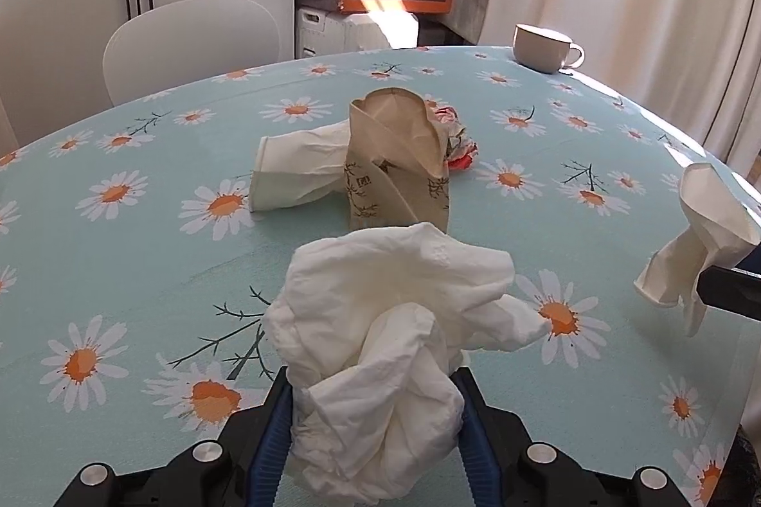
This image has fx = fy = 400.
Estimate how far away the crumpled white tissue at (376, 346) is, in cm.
10.1
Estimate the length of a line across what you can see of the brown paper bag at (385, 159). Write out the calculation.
Real span ≈ 4.6 cm
Edges: (346, 159), (447, 159)
Span in the image = 447 - 346 = 101 px
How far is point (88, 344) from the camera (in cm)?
16.0
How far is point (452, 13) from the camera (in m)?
1.182
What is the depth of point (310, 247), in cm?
10.0
